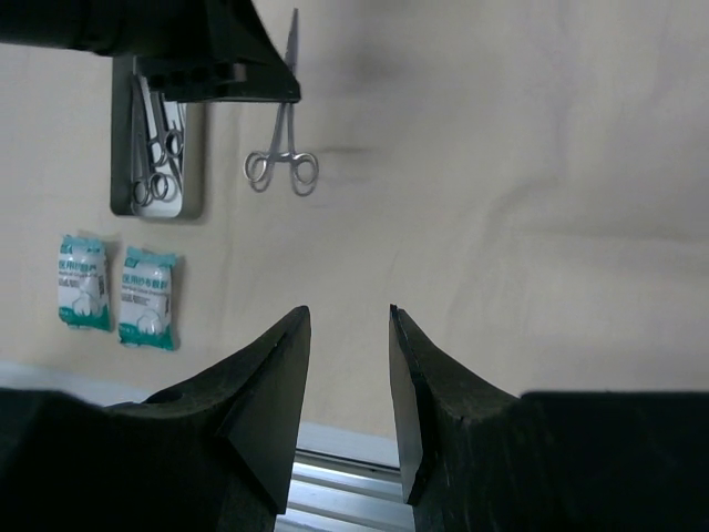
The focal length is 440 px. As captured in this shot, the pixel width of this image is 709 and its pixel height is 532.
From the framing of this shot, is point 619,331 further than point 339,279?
No

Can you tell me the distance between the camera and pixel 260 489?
0.09 m

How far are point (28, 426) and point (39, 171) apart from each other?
0.58 meters

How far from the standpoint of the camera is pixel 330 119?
394 mm

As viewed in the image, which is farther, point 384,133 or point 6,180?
point 6,180

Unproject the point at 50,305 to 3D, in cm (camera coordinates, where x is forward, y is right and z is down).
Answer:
(48.8, -35.5, 4.7)

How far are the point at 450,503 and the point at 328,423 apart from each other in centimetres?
36.4

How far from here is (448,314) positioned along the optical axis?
0.37 m

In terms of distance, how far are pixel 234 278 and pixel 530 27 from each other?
1.115 ft

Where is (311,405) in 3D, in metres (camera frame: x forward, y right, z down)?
(0.409, -0.049, 0.133)

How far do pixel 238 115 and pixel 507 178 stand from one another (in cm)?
25.6

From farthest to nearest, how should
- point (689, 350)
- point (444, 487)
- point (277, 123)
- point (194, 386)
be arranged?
point (277, 123), point (689, 350), point (194, 386), point (444, 487)

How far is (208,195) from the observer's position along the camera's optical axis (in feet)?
1.41

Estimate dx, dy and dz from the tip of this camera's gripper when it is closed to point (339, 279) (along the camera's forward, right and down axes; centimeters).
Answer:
(24.7, -1.6, -0.4)

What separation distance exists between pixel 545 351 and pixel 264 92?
0.29 metres

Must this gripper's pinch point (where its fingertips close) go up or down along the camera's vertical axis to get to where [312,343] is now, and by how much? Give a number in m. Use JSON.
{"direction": "down", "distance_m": 0.055}

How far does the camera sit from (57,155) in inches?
18.78

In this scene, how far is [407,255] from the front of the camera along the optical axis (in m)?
0.38

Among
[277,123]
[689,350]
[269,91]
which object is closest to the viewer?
[269,91]

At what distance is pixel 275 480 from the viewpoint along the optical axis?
0.10 m

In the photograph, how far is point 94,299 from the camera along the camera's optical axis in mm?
449

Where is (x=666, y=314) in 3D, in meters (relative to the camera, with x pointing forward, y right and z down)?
(0.329, 0.231, 0.038)

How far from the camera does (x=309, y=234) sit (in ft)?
1.32

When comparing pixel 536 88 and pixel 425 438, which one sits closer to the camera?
pixel 425 438

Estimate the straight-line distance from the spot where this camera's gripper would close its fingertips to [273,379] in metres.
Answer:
0.06

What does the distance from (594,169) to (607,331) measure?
12.8cm

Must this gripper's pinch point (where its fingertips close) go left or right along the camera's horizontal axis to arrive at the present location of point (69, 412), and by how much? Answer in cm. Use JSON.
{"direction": "left", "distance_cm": 2.0}
